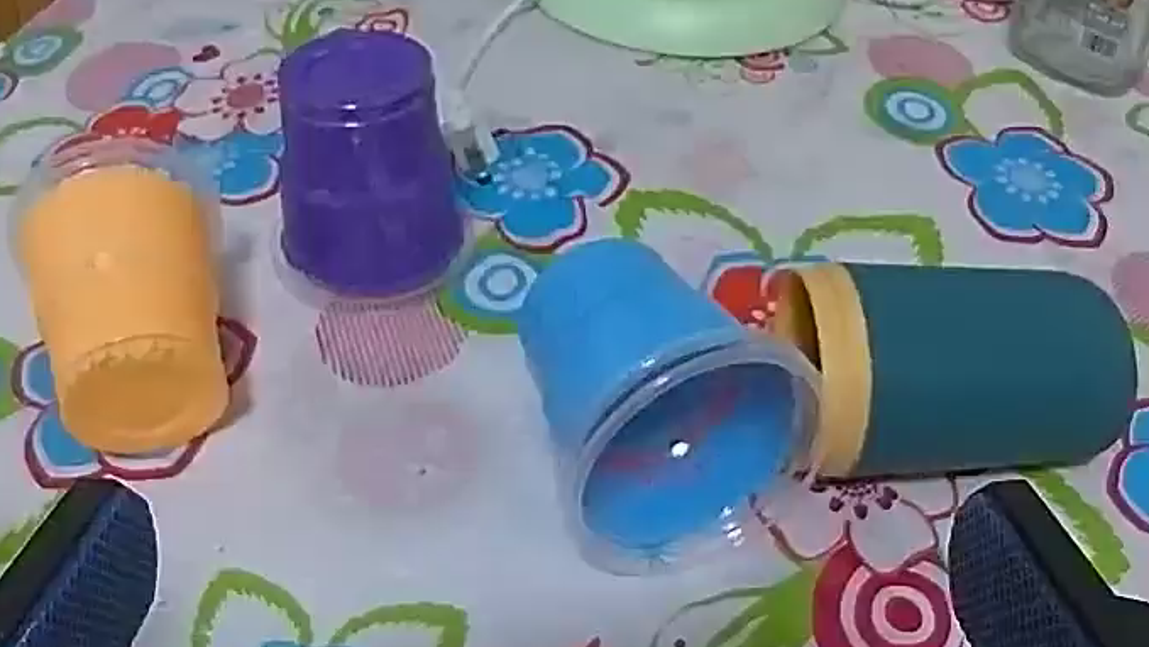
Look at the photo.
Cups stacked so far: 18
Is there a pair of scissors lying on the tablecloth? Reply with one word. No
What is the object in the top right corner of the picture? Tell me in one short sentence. It is a clear, see-through container with a label on it.
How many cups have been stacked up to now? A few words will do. 18 cups so far
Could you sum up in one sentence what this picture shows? Several colourful cups, some upside down or on their sides, sit on a flower-patterned tablecloth between the two jaws of a gripper.
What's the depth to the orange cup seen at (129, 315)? 28.9 centimeters.
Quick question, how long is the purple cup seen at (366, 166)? 9.3 centimeters.
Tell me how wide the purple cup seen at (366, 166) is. 5.8 centimeters.
